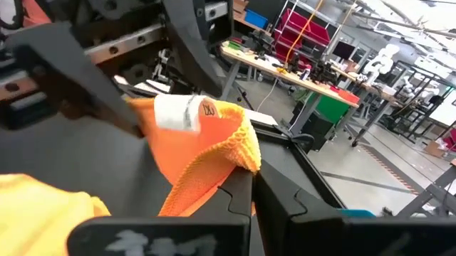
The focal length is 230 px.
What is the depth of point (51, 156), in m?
0.328
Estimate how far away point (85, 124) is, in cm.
41.2
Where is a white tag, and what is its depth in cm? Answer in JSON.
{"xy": [176, 107], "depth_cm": 10.9}
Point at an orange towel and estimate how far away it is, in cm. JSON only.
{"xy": [224, 152], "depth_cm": 9.6}
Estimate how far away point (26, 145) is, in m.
0.325
